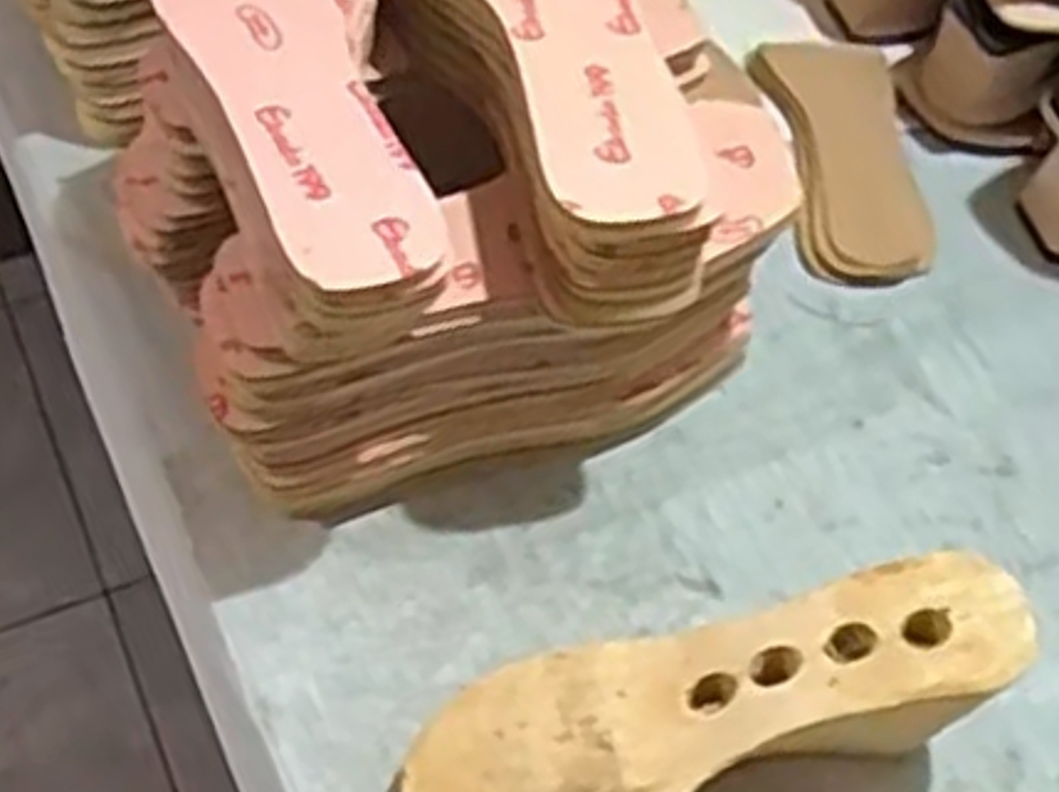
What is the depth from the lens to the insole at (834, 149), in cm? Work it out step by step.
Edge pixels: (809, 40), (881, 285)
Actual span across the line of sight ~ 13.0 cm
Span in pixels = sqrt((881 - 809)**2 + (285 - 40)**2) = 255 px
Focal length ~ 1530 px
Depth = focal length * actual span / span in pixels = 1530 * 13.0 / 255 = 78.0 cm
